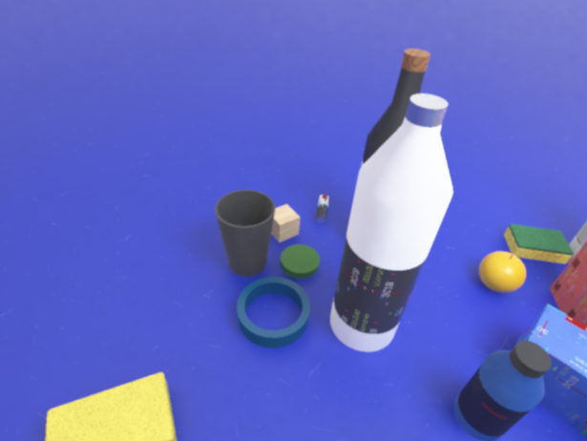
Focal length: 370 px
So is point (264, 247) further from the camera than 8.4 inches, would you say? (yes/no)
yes
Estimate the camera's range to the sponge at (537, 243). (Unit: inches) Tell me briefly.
Approximately 23.7 inches.
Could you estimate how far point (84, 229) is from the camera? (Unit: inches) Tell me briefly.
That's 24.1 inches.
